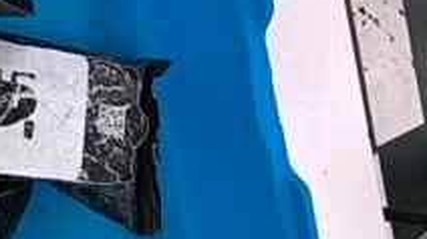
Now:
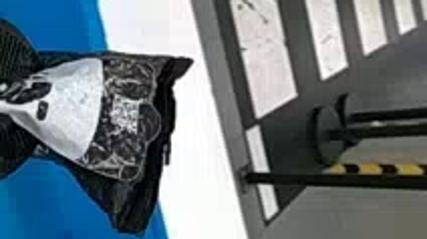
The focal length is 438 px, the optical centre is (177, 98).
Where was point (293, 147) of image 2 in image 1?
[416, 181]
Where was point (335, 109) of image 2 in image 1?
out of view
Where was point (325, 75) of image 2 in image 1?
out of view
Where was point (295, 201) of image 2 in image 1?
out of view
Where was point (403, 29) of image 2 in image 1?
out of view
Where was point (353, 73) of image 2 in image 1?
out of view
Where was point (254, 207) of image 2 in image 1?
out of view
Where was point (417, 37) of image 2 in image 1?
out of view
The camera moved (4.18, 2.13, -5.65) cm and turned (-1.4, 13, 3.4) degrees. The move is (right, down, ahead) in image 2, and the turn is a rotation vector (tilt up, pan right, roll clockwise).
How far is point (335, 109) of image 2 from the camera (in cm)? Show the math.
In image 1: out of view, so can't triangulate
Depth ≈ 256.8 cm
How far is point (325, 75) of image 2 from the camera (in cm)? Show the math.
In image 1: out of view, so can't triangulate
Depth ≈ 250.7 cm
